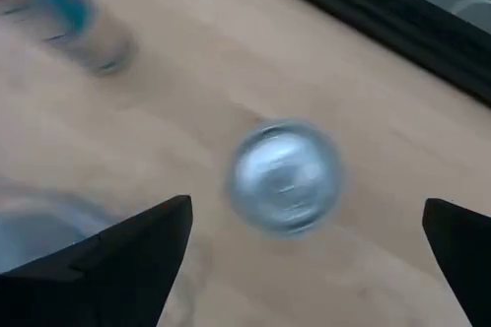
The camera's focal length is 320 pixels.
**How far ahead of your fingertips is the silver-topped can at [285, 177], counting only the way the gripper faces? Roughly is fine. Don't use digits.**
Five centimetres.

